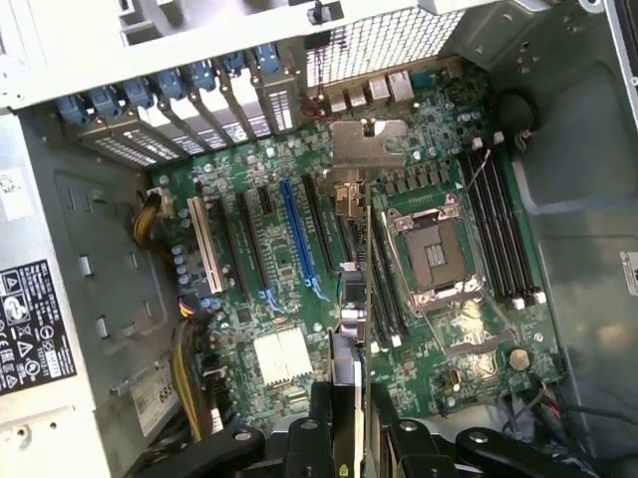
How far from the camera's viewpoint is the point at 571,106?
10.47 inches

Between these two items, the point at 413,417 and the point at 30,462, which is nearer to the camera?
the point at 30,462

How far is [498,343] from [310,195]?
0.217 metres

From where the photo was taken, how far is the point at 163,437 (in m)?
0.275

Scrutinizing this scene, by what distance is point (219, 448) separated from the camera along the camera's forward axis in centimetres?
8.5

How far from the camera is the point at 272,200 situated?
35.6cm

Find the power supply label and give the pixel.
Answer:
(30,330)

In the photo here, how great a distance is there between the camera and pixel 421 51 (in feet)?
1.000

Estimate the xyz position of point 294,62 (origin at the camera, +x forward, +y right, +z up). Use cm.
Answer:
(26.5, -1.6, 12.3)

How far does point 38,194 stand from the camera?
0.208m

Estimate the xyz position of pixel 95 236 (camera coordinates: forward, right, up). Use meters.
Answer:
(0.253, -0.145, 0.005)

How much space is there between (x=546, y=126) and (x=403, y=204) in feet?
0.418

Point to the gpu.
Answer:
(352, 298)

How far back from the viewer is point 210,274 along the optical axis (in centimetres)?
34.2

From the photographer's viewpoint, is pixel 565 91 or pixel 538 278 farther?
pixel 538 278

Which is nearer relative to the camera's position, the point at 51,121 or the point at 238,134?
the point at 51,121

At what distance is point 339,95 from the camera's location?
0.341 m

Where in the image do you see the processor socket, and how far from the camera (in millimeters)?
(435, 253), 357 millimeters

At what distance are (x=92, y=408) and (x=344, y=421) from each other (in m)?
0.160

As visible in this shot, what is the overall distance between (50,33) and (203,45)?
27.6 cm
